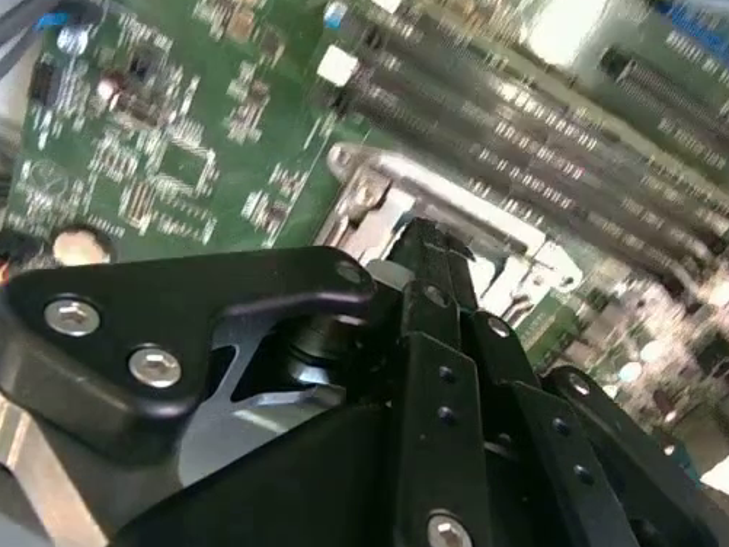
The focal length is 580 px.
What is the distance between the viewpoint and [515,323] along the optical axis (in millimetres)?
224

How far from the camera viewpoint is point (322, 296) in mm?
102

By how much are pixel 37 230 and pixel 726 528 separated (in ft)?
0.74

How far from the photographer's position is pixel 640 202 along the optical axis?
192mm

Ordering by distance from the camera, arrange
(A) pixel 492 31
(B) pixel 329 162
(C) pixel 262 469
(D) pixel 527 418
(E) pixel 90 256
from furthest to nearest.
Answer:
(E) pixel 90 256
(B) pixel 329 162
(A) pixel 492 31
(D) pixel 527 418
(C) pixel 262 469

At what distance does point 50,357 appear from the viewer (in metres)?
0.07

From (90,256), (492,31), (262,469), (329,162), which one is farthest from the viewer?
(90,256)

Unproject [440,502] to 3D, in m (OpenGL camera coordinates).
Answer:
(0.009, -0.026, -0.065)

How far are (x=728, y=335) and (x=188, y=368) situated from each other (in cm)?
22.2

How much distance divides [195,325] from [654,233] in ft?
0.57

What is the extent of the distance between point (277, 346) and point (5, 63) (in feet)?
0.53

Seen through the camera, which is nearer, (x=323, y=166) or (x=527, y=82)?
(x=527, y=82)

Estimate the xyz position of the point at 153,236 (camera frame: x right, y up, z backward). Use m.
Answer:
(-0.076, 0.013, -0.213)

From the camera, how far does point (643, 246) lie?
7.90 inches

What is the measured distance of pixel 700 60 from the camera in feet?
0.55

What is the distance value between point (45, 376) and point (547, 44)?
0.16 meters

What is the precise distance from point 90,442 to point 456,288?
90 millimetres

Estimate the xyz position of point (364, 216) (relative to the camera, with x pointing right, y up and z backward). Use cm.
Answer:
(0.0, 1.9, -19.8)

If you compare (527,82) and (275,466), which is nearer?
(275,466)

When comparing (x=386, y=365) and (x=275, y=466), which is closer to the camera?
(x=275, y=466)

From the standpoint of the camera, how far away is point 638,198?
191 mm

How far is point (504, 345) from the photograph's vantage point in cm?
11.9

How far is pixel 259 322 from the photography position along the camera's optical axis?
93mm
